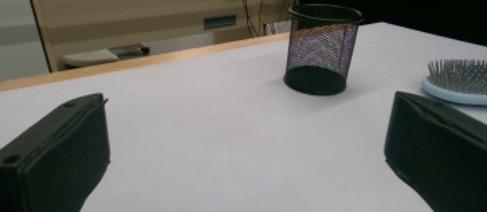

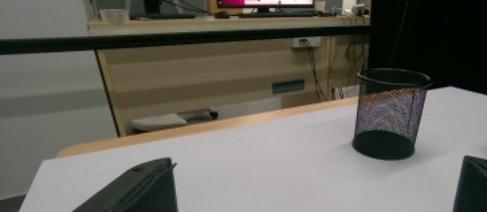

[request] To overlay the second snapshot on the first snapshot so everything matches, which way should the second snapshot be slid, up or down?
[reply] up
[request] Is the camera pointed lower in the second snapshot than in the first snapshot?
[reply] no
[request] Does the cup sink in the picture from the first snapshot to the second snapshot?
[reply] yes
